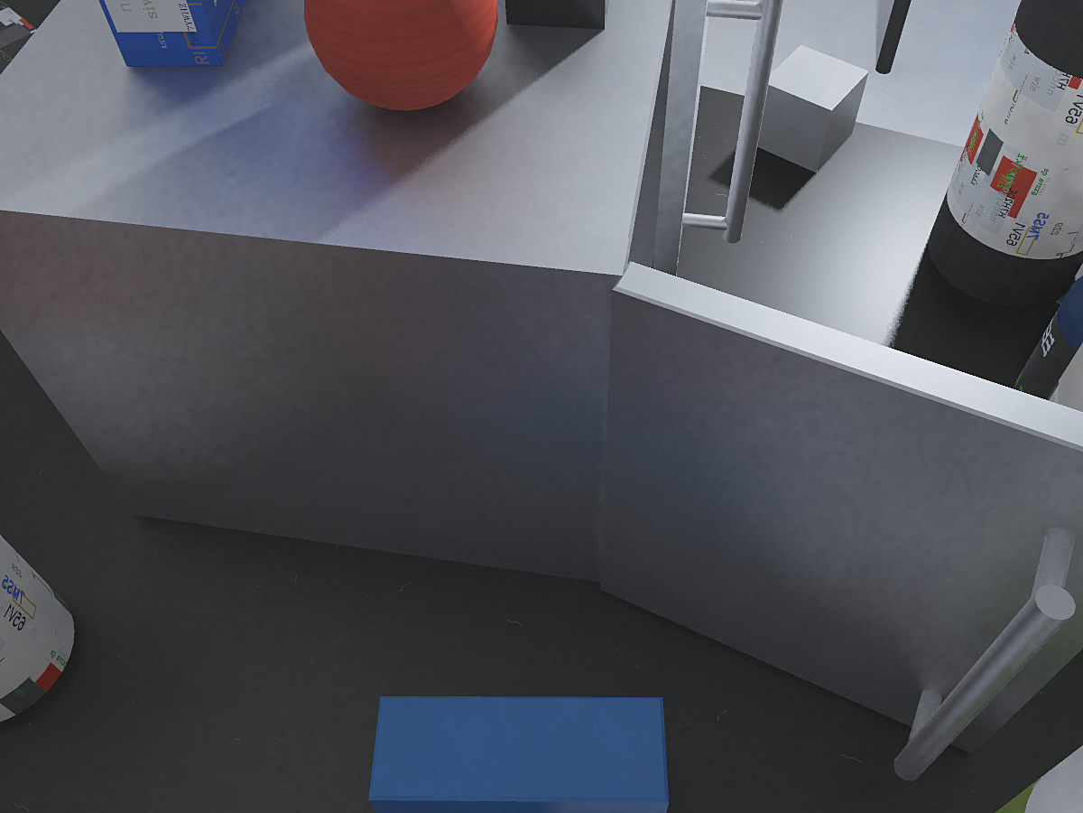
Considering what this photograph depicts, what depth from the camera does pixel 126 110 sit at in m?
0.378

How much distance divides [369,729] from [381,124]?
10.60 inches

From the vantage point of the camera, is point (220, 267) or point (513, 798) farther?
point (513, 798)

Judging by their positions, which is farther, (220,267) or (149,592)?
(149,592)

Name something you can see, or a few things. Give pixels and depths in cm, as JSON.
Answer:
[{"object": "block", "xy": [520, 755], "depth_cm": 38.8}]

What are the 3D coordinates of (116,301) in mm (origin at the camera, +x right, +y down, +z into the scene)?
(-162, -40, 377)

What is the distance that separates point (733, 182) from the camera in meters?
0.558

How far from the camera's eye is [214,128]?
0.370 m

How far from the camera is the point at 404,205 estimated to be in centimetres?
34.2

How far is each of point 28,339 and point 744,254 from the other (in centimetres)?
41.1

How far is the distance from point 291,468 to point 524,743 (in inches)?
6.51

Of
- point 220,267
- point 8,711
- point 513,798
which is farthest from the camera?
point 8,711

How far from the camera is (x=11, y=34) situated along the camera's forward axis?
54.1 cm

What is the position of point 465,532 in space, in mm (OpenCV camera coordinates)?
(-37, 61, 479)

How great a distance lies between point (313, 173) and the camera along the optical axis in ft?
1.159

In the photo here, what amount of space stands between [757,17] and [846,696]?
32.2cm

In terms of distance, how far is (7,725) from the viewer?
463mm

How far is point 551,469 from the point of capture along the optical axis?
420mm
